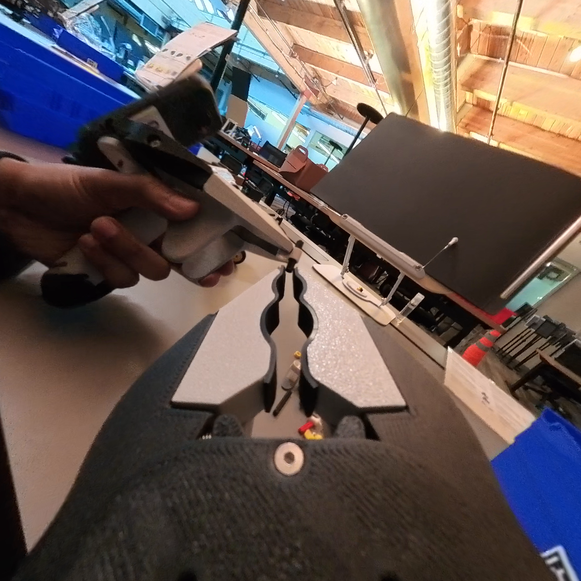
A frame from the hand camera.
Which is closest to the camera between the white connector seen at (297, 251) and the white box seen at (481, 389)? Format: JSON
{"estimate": "white connector"}

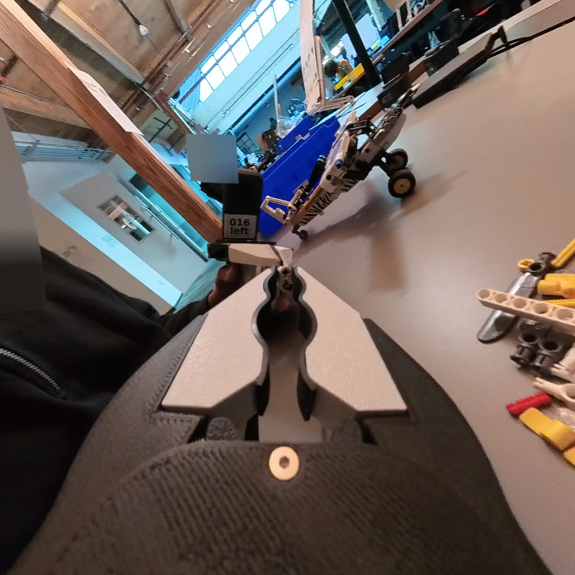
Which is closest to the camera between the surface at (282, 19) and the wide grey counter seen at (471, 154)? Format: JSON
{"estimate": "wide grey counter seen at (471, 154)"}

